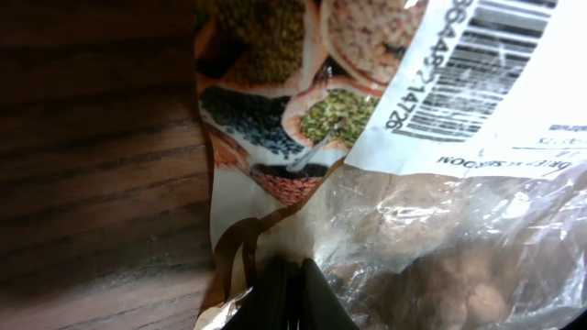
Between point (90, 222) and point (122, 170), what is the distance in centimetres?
1.3

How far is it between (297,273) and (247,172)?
34 mm

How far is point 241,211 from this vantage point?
74mm

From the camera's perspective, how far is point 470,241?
112 millimetres

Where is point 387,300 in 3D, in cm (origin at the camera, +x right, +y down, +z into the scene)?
(3.7, 5.4, 11.9)

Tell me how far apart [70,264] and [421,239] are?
0.333 feet

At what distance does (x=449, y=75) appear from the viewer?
0.055 m

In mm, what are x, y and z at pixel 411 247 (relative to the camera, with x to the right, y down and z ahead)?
(42, 30, 107)

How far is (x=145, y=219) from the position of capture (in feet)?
0.212

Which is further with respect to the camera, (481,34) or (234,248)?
(234,248)

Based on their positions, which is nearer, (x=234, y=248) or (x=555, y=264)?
(x=234, y=248)

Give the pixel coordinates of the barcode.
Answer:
(486, 68)

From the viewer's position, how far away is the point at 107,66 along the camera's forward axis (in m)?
0.048

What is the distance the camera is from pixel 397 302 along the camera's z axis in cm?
12.0

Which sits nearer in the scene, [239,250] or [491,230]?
[239,250]

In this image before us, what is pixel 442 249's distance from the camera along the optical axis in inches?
4.40

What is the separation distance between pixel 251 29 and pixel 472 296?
5.23 inches

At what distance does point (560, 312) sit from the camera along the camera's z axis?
0.132 metres
